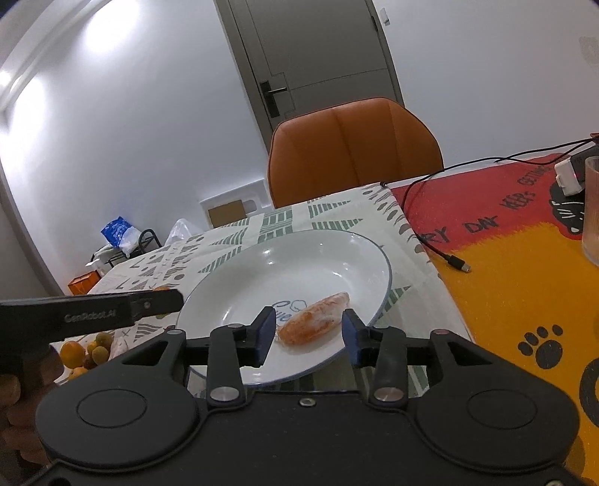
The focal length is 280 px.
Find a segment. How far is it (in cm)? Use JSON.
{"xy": [315, 323], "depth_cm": 22.2}
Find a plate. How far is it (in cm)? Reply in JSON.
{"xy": [300, 262], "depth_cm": 32.0}
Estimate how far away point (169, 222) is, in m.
1.83
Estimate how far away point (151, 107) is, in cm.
144.7
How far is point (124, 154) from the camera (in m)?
1.58
